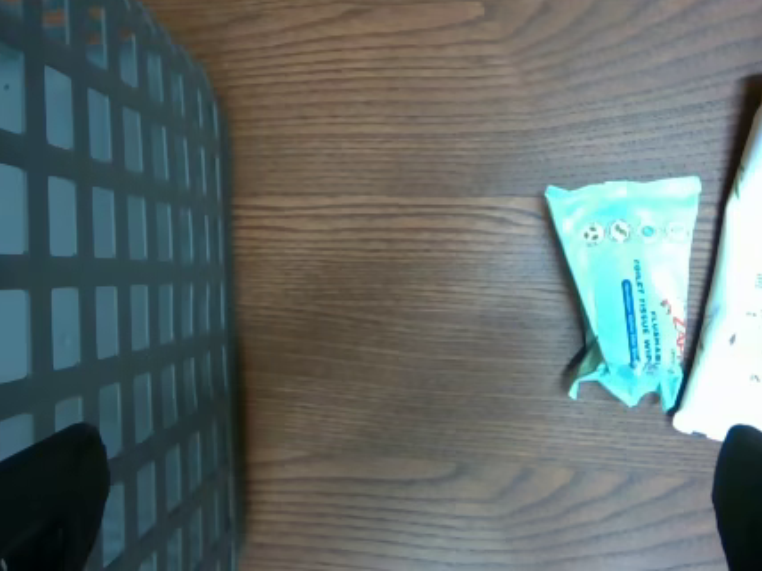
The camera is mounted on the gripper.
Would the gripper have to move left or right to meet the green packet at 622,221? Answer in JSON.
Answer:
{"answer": "right"}
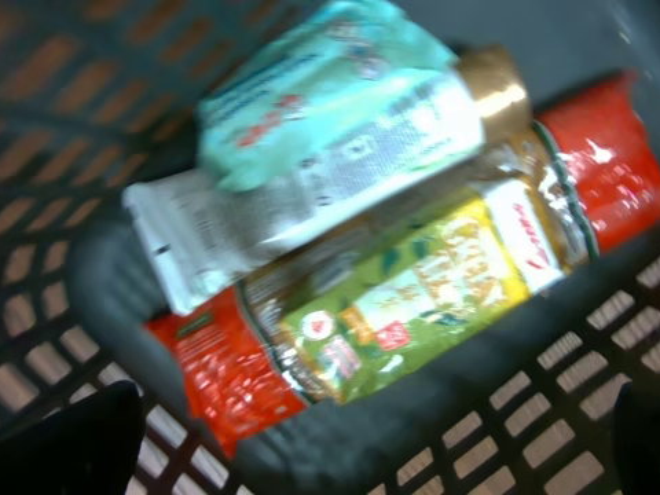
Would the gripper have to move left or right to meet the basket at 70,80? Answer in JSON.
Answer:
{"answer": "left"}
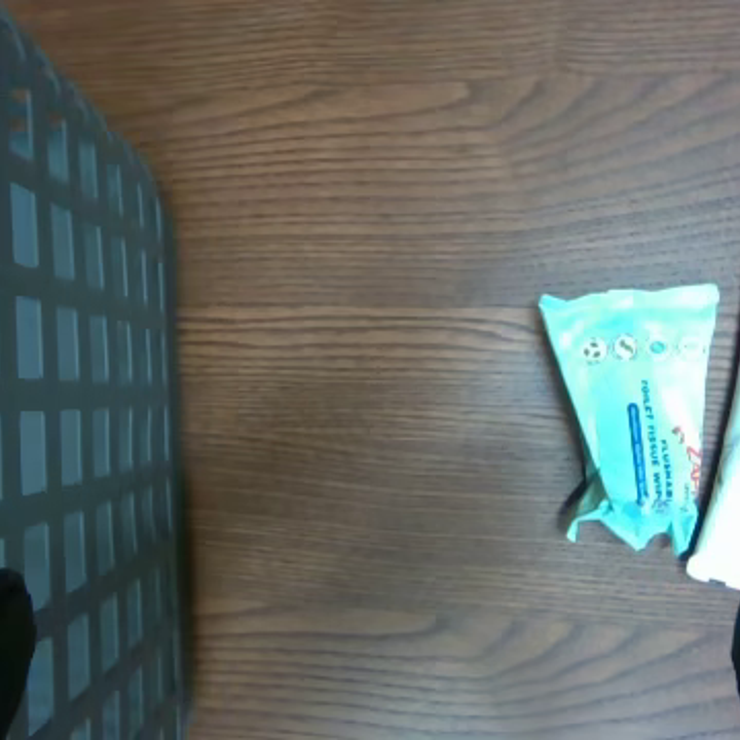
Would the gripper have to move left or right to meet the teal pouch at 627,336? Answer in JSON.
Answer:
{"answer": "right"}
